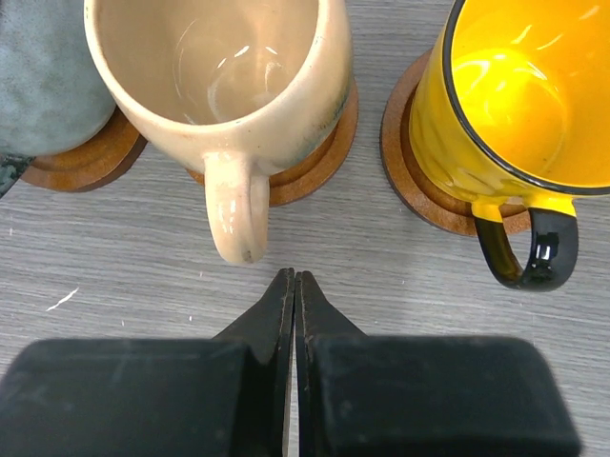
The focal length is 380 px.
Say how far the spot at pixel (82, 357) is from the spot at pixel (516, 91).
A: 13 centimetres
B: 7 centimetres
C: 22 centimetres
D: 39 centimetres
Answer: C
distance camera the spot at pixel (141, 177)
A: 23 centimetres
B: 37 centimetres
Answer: A
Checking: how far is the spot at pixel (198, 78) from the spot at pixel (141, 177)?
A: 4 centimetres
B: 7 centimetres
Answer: B
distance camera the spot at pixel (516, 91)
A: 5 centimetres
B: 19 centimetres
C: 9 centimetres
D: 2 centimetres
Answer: B
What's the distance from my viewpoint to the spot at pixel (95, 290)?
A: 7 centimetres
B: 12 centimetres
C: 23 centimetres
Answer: C
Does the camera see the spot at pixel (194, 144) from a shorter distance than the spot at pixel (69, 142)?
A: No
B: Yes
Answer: B
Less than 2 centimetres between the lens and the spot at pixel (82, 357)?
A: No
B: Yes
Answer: A
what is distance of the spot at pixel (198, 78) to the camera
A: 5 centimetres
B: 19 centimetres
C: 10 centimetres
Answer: B
